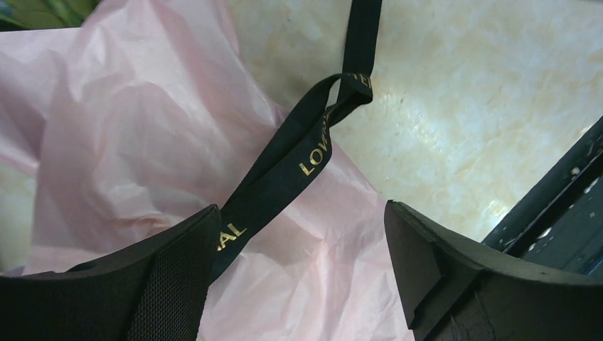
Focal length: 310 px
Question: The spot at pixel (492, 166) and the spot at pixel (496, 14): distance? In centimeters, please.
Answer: 13.4

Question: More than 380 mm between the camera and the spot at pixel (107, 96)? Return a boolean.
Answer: False

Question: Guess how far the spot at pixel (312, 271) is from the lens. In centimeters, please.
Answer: 22.7

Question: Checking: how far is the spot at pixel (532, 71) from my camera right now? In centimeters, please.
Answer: 27.5

